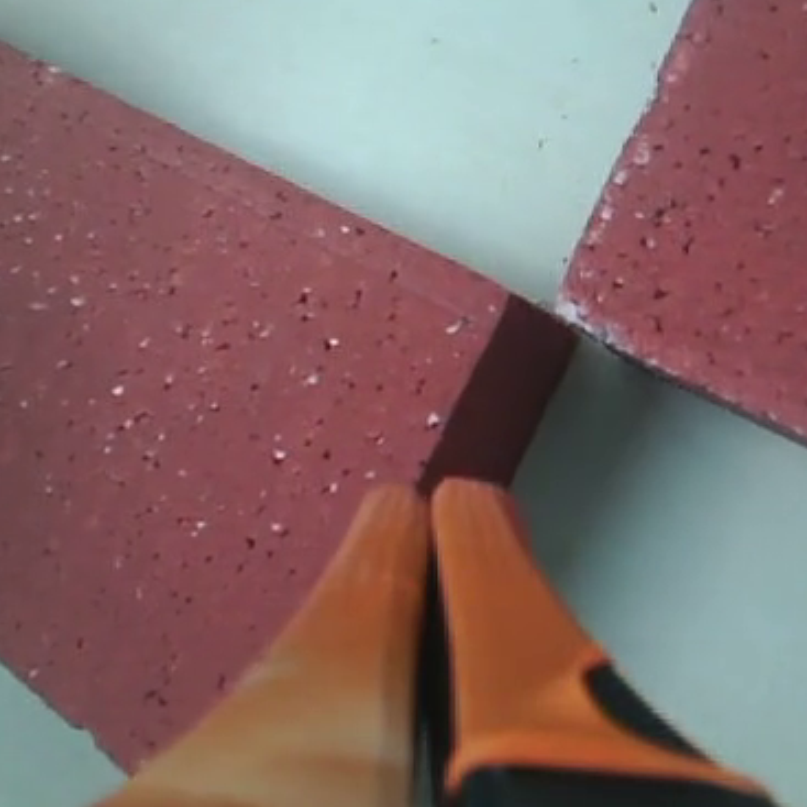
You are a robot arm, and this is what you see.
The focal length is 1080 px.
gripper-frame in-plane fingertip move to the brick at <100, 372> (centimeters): left 7.2, down 2.9
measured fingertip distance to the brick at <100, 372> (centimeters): 13.7
